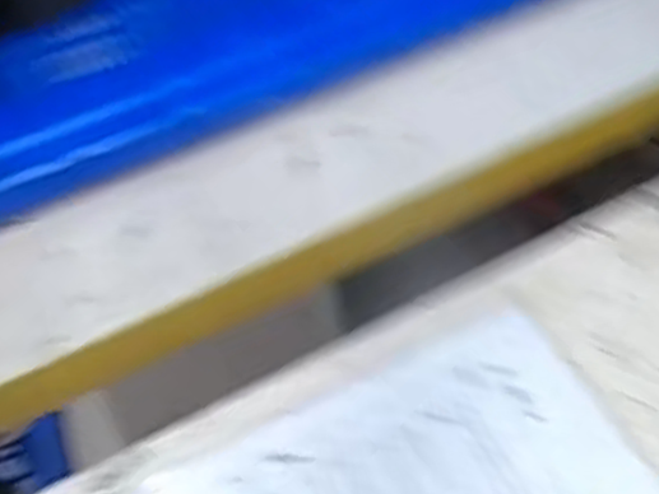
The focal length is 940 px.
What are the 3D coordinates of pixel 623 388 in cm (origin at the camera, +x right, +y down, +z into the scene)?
(12.5, 6.0, 40.2)

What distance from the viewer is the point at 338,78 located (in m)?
0.530

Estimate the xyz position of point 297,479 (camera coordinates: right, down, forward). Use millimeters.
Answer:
(-13, 95, 395)

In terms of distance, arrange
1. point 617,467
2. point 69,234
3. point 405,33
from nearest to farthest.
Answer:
point 617,467 < point 69,234 < point 405,33

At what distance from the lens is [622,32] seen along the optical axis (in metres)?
0.567

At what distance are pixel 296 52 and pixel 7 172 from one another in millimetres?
171

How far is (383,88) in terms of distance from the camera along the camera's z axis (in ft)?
1.748

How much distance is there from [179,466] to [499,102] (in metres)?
0.279

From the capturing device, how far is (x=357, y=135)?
1.702 feet

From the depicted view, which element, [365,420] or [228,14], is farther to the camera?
[228,14]

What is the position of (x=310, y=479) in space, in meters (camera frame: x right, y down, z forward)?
(-0.008, 0.095, 0.394)

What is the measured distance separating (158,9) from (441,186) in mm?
220

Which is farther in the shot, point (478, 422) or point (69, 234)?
point (69, 234)

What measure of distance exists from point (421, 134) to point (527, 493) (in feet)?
0.726

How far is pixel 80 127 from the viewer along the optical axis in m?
0.505

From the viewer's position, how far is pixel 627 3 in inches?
22.45

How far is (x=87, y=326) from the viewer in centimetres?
46.2

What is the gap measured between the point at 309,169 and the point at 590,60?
192 millimetres

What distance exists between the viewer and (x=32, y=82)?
53.1cm

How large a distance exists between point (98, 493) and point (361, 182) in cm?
20.9

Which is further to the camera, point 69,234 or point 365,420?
point 69,234

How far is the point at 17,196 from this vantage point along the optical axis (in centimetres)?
49.6

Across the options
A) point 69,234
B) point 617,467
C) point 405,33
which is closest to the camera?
point 617,467
